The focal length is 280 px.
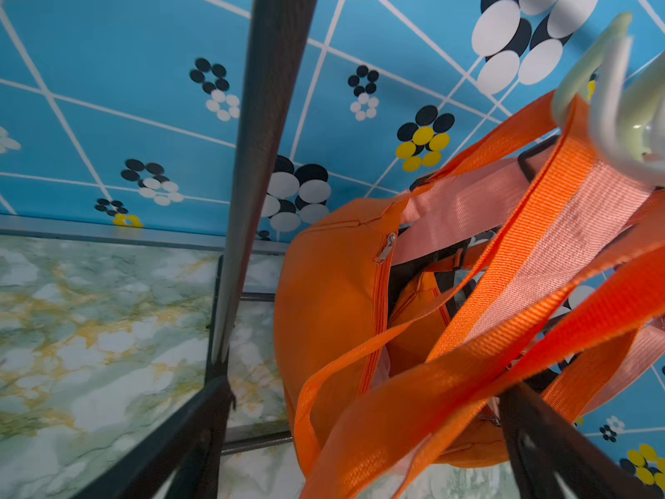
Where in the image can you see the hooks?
[637,129]

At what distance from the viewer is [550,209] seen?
4.89 inches

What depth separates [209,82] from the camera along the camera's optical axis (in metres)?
0.315

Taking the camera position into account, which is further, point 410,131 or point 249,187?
point 410,131

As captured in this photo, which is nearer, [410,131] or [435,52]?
[435,52]

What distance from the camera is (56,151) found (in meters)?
0.361

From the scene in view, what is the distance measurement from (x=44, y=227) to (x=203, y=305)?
0.750 ft

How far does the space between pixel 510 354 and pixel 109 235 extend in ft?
1.755

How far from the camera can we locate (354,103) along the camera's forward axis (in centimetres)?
35.8

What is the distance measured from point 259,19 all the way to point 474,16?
1.096 ft

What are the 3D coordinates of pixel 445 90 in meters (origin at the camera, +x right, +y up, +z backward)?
(0.155, 0.202, -0.356)

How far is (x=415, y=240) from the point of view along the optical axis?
0.287 metres

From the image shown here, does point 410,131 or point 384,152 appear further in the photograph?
point 384,152

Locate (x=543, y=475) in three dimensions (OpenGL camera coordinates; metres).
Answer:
(0.052, -0.052, -0.066)

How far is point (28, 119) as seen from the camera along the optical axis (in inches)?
12.84

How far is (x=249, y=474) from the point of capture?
1.254 ft

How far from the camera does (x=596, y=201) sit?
0.456 ft

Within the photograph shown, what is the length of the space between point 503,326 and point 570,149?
0.275 feet

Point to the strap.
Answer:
[444, 389]
